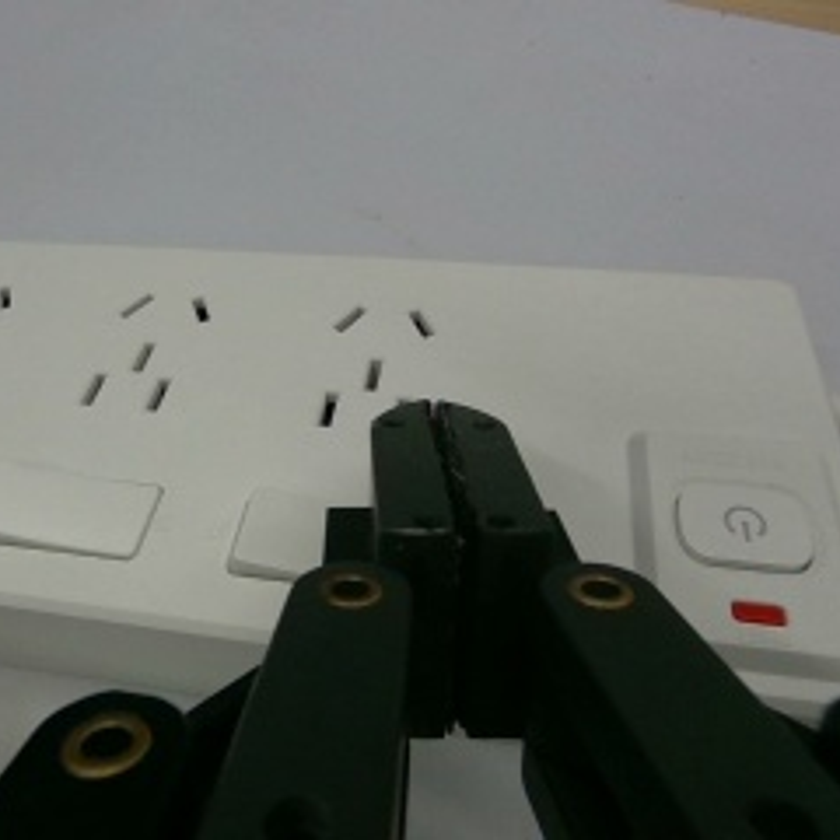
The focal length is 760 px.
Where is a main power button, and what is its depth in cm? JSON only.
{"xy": [740, 519], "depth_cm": 10.7}
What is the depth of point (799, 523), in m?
0.105
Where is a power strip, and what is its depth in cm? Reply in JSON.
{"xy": [8, 453], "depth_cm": 12.9}
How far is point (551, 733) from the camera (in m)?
0.072
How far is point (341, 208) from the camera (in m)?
0.213
